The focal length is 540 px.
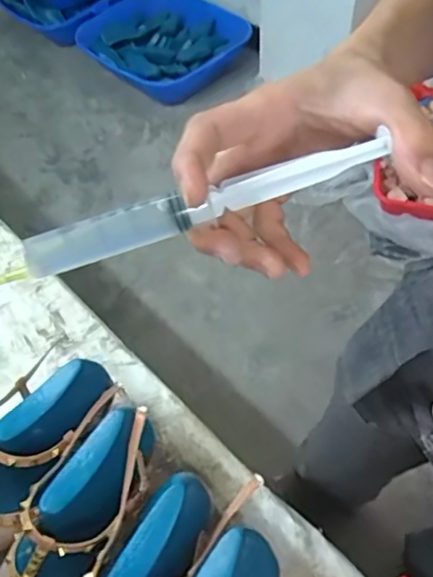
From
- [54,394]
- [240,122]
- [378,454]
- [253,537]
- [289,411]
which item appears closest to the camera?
[240,122]

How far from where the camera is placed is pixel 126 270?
58.88 inches

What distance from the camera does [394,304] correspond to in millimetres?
600

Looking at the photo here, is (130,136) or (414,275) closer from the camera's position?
(414,275)

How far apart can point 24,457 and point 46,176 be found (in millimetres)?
1264

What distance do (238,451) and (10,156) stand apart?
1113 millimetres

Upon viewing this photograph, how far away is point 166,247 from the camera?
5.008 ft

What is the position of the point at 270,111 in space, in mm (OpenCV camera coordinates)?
(27, -89, 262)

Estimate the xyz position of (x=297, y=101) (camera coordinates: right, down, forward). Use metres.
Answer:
(0.041, -0.094, 0.263)

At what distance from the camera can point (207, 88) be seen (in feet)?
5.826

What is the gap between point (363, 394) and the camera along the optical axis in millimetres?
646

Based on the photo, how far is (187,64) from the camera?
1744 millimetres

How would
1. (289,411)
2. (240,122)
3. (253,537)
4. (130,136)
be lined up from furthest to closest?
(130,136) > (289,411) > (253,537) > (240,122)

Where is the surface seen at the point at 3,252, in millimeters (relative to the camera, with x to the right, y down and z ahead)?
(-311, -53, 770)

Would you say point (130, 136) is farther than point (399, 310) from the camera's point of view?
Yes

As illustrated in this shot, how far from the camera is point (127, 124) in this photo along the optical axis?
5.741ft

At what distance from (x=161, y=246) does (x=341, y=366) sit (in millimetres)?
914

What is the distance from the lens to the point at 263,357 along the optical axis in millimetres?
1393

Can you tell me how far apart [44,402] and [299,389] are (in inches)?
34.67

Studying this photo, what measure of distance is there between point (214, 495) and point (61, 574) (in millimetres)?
165

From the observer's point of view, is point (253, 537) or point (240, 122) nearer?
point (240, 122)

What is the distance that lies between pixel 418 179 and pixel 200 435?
474 millimetres

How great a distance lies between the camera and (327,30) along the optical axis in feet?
4.492
